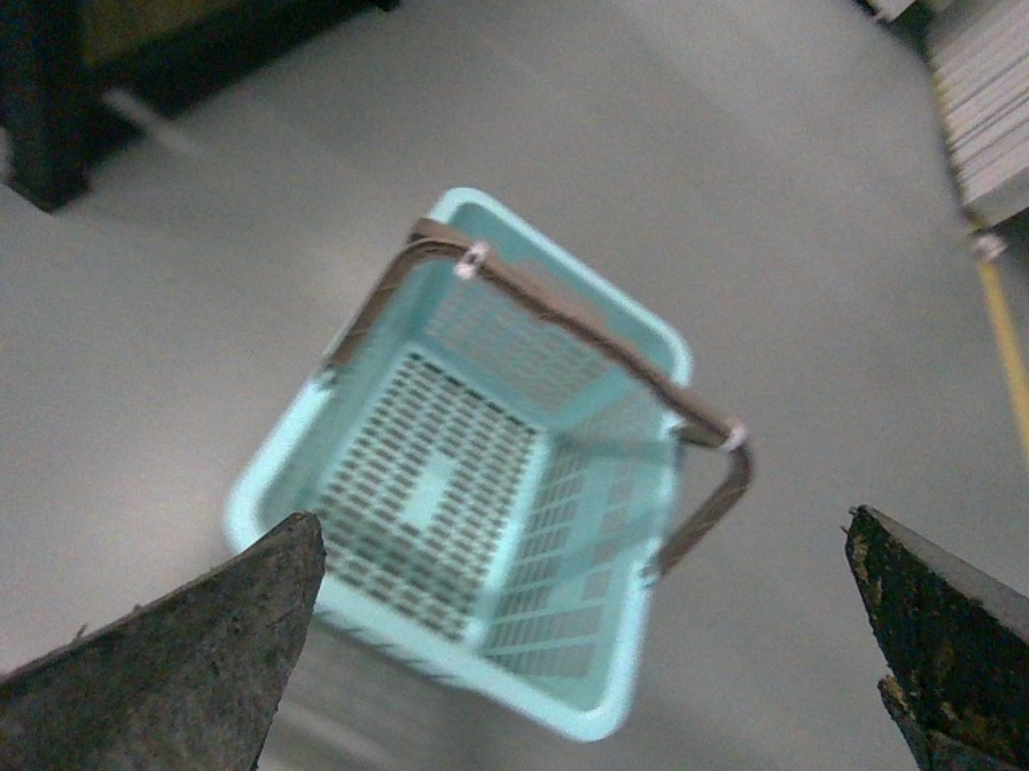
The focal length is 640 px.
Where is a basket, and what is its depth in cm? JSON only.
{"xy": [600, 707], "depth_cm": 40.3}
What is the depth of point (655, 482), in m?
0.522
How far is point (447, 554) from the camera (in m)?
0.631
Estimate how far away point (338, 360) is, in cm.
40.9
